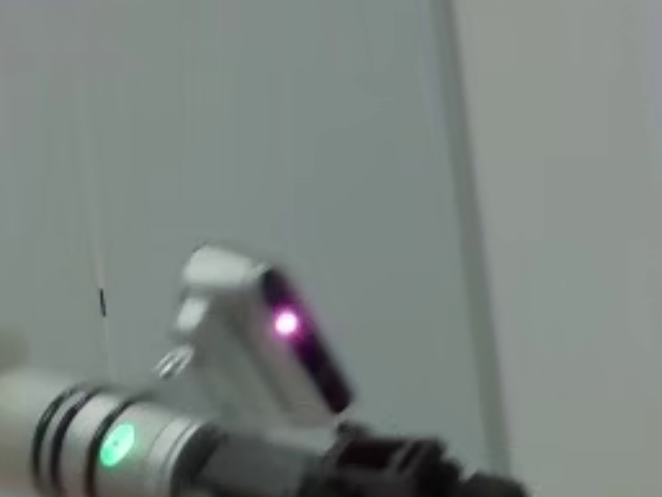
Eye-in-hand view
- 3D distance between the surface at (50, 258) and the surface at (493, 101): 0.4 meters
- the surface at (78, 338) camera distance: 1.4 meters
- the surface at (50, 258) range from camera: 1.4 meters
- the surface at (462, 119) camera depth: 1.4 meters
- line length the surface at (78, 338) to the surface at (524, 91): 0.5 meters
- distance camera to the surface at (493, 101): 1.3 meters
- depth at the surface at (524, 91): 1.3 meters
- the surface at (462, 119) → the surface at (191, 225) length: 0.3 meters
